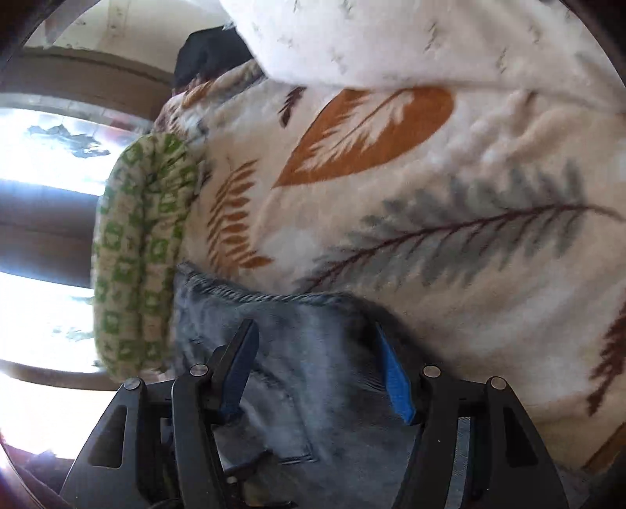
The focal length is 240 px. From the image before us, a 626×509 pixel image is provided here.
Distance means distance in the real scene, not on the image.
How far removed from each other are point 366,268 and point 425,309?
0.157ft

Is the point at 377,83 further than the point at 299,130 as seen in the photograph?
No

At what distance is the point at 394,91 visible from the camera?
151 millimetres

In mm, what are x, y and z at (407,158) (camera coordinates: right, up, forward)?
(65, 69, 142)

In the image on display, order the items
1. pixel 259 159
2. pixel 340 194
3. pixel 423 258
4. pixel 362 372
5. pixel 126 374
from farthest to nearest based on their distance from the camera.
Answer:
pixel 126 374 → pixel 259 159 → pixel 340 194 → pixel 423 258 → pixel 362 372

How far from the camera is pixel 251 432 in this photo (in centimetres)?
18.0

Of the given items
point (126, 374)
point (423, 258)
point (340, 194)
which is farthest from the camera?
point (126, 374)

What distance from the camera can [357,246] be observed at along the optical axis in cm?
16.2

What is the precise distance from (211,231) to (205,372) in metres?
0.267

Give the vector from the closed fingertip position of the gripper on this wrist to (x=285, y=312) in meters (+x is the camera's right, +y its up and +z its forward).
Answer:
(-0.016, 0.008, 0.005)

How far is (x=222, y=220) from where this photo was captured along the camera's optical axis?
29.3 cm

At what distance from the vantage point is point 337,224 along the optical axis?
176 mm

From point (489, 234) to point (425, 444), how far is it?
0.109m

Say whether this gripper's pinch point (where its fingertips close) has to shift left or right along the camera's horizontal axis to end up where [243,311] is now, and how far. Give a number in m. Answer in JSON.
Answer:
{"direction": "left", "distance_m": 0.048}

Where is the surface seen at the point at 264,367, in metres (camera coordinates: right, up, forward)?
(-0.033, -0.075, 0.157)

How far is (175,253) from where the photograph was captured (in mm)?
370

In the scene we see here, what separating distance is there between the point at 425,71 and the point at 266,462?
33.6cm

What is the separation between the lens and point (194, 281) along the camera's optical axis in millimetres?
235

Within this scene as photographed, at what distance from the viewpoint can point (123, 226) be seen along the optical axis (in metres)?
0.293

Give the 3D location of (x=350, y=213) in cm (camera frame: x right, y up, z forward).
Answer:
(2.8, 3.4, 16.9)

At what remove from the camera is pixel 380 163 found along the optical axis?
15.7cm

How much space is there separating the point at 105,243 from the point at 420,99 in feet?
1.440

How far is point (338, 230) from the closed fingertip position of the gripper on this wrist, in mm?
77

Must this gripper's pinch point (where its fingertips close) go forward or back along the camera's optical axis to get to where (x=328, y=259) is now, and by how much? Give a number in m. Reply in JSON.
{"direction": "forward", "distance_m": 0.048}

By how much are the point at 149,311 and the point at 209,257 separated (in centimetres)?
18.0

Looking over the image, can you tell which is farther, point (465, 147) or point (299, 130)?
point (299, 130)

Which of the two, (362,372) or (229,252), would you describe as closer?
(362,372)
